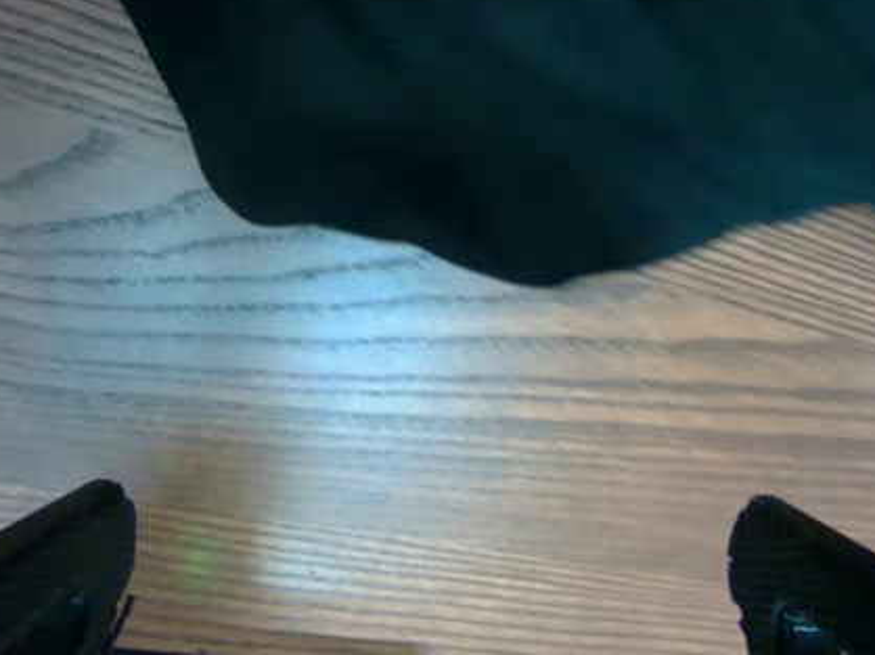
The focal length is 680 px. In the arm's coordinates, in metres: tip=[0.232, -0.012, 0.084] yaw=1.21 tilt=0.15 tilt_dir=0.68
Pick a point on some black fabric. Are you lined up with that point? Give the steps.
Black fabric: at (541, 88)
Going straight down, the gripper lands at: (388, 232)
Gap right in the image ≈ 0.036 m
Gap up in the image ≈ 0.036 m
Image right, in the arm's axes = (cos(yaw), sin(yaw)) = (cos(1.21), sin(1.21)) = (0.353, 0.936)
Image up, in the arm's axes = (-sin(yaw), cos(yaw)) = (-0.936, 0.353)
Move = gap right × image right + gap up × image up = 0.036 × (0.353, 0.936) + 0.036 × (-0.936, 0.353) = (-0.021, 0.046) m
Goal = tip + move = (0.232, -0.012) + (-0.021, 0.046) = (0.211, 0.034) m
Length of the move = √((-0.021)² + 0.046²) = 0.051 m
Lined up (within 0.02 m)? 0.051 ≥ 0.02, so no
